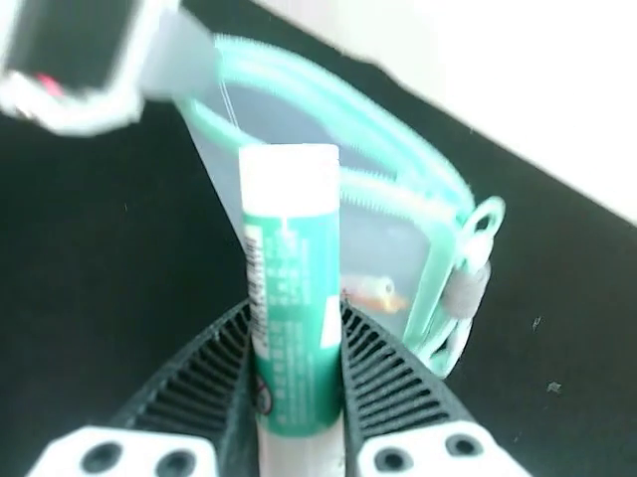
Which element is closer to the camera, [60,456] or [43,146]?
[60,456]

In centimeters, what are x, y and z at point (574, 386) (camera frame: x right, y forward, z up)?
(19.8, 34.7, -11.7)

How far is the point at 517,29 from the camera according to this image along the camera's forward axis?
381 millimetres

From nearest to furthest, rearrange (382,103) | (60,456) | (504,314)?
(60,456)
(504,314)
(382,103)

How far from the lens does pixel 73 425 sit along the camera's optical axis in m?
0.298

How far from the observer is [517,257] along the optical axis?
0.414 metres

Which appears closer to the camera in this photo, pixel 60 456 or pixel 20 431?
pixel 60 456

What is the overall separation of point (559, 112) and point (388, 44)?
17.7 centimetres

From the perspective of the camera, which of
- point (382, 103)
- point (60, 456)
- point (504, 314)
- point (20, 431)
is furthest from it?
point (382, 103)

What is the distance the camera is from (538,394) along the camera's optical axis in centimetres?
34.0

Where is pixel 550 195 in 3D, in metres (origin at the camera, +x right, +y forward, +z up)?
(0.239, 0.463, 0.039)

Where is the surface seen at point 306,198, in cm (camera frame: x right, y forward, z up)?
(-0.2, 9.6, 0.7)

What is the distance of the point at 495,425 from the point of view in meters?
0.324

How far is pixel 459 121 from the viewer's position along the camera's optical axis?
1.659ft

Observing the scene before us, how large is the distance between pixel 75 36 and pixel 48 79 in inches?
0.44

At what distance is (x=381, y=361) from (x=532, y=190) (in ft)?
1.391

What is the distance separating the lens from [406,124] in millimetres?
487

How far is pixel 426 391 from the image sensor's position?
92 millimetres

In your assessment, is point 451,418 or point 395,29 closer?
point 451,418

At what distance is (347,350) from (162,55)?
9.1 centimetres

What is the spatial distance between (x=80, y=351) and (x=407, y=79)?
1.291ft

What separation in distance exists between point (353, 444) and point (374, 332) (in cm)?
3.5

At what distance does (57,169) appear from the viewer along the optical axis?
16.76 inches
